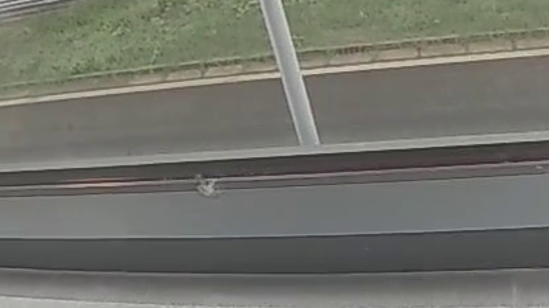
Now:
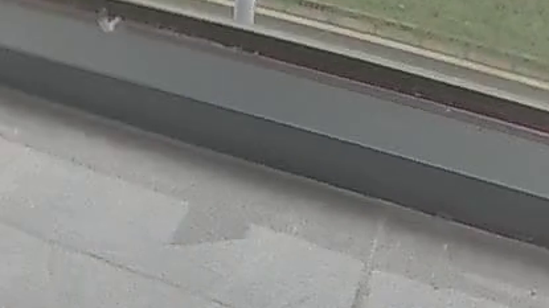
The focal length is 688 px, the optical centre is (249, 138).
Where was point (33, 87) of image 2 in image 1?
[157, 266]
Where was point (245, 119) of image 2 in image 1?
[361, 239]
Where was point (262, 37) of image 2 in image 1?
[343, 154]
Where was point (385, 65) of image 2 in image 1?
[468, 144]
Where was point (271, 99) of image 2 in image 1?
[378, 212]
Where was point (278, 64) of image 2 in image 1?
[371, 175]
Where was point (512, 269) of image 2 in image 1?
out of view
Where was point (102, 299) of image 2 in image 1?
out of view
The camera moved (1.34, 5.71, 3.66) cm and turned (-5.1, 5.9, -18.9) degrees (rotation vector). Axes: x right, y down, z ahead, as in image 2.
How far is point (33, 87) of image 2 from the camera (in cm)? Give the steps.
In image 1: (157, 266)
Lens distortion: too large to triangulate
Depth ≈ 53.2 cm
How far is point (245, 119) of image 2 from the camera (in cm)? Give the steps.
In image 1: (361, 239)
Lens distortion: small
Corrected for the turn = (361, 239) rotated by (5.1, -5.9, 18.9) degrees = (262, 196)
Parallax in y = 196 - 119 = 77 px
Pixels from centre = 196 - 138 = 58 px
Depth = (focal length · move down - pixels from centre · move ahead) / parallax = (688 · 5.71 - 58 · 3.66) / 77 = (3928.48 - 212.28) / 77 = 3716.2 / 77 = 48.3 cm
